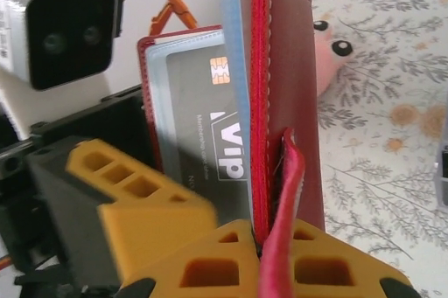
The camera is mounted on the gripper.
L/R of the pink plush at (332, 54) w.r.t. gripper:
Right.
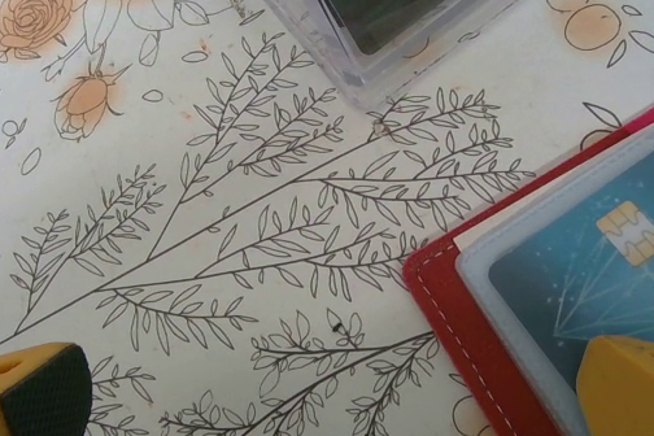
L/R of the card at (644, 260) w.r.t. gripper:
Right.
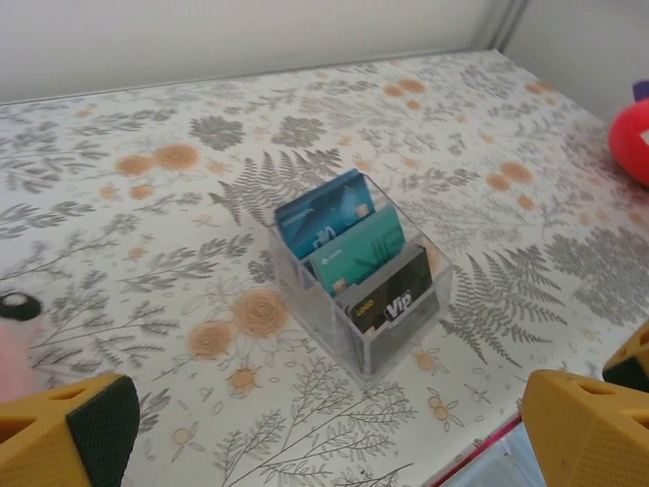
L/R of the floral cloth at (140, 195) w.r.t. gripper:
Left.
